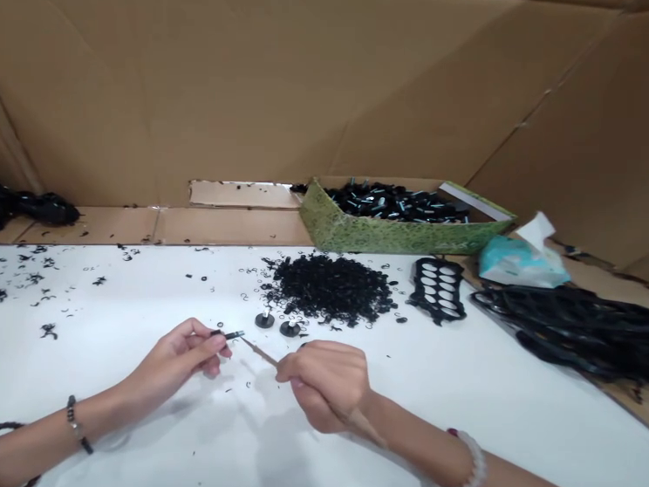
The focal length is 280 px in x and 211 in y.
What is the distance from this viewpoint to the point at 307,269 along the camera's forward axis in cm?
44.4

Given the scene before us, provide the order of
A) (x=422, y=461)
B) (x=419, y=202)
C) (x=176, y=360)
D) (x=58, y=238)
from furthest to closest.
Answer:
(x=419, y=202) → (x=58, y=238) → (x=422, y=461) → (x=176, y=360)

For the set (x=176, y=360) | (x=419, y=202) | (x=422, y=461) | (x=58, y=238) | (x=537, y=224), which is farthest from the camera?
(x=419, y=202)

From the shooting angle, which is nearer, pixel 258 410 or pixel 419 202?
pixel 258 410

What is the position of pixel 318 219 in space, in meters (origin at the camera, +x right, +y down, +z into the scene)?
(-0.015, -0.059, 0.554)

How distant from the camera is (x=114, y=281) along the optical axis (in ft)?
1.08

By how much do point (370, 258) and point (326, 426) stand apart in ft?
1.34

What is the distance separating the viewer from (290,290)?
414 mm

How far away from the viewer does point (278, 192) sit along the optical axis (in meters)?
0.77

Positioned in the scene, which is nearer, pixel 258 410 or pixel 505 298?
pixel 258 410

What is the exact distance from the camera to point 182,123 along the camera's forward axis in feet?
1.48

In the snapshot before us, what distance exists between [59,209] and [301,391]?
56.5 cm

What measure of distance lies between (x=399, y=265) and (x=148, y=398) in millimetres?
487

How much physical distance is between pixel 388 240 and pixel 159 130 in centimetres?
47.4

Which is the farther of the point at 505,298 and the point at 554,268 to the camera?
the point at 554,268

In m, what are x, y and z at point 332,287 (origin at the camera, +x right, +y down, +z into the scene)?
(0.010, 0.085, 0.421)

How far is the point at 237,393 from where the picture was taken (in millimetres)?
255

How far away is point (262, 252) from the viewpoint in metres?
0.49

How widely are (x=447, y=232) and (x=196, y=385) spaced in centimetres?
49.4

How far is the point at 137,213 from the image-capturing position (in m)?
0.50

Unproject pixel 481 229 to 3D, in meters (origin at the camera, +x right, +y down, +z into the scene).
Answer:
(0.245, -0.027, 0.582)

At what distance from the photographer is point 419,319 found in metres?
0.45

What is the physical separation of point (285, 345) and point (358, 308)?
0.434 feet
